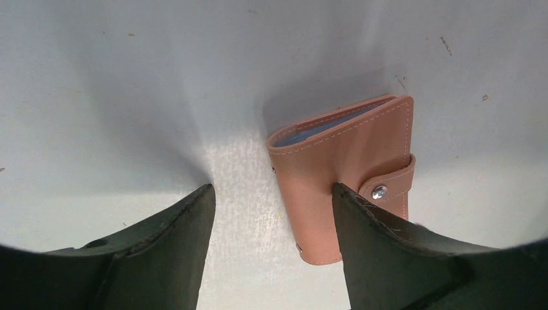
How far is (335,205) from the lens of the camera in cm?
14.1

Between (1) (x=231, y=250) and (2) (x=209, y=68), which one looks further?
(1) (x=231, y=250)

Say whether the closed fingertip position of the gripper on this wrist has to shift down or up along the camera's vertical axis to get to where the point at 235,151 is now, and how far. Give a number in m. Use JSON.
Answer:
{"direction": "up", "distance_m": 0.020}

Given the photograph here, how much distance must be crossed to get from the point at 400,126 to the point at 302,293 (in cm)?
17.8

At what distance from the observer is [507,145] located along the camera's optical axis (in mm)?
214

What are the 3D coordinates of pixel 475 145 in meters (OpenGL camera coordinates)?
(0.146, 0.008, -0.201)

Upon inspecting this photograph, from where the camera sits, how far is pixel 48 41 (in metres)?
0.094

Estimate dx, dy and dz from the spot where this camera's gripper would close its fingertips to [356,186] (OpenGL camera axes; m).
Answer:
(0.049, 0.000, -0.012)

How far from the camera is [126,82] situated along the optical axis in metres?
0.108

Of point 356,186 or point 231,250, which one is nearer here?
point 356,186

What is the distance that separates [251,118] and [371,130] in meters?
0.062

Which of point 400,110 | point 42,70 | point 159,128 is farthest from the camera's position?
point 400,110

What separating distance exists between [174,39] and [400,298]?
0.112 meters

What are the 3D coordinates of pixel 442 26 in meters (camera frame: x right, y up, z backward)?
(0.083, 0.064, -0.136)

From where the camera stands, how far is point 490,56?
0.157 m

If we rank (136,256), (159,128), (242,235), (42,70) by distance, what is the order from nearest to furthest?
(136,256)
(42,70)
(159,128)
(242,235)

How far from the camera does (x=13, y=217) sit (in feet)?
0.414

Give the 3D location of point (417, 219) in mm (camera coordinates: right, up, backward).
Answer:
(122, -54, -236)

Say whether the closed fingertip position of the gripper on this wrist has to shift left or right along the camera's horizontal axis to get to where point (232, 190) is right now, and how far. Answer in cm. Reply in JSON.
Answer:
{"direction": "left", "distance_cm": 2.2}

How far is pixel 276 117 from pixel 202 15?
5.6 centimetres

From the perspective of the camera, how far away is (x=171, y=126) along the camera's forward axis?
0.406 feet

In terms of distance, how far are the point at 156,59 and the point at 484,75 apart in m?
0.181

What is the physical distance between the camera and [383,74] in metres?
0.142

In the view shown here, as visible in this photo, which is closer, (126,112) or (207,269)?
(126,112)

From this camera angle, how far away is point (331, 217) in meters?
0.171

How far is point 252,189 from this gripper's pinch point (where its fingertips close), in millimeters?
16

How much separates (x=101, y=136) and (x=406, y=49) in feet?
0.485
